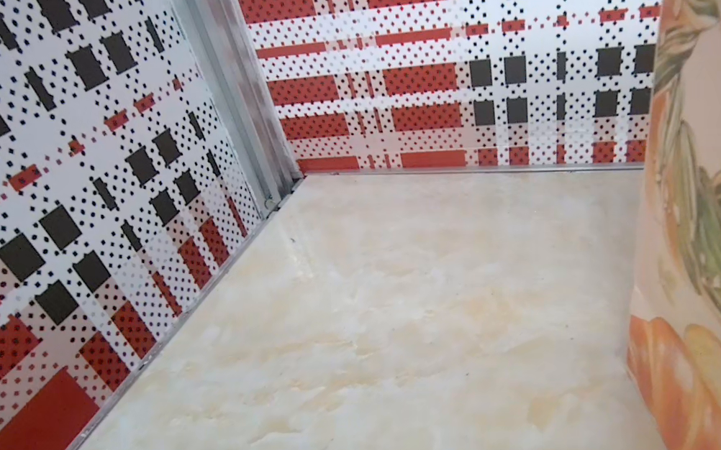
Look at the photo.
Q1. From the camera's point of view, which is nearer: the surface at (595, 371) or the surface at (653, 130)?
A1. It's the surface at (653, 130).

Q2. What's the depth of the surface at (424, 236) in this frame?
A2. Estimated at 0.372 m.

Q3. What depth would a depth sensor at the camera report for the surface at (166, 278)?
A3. About 0.440 m.

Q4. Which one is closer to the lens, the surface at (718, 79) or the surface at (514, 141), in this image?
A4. The closer one is the surface at (718, 79).

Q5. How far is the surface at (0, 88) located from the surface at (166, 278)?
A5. 0.156 m or so.

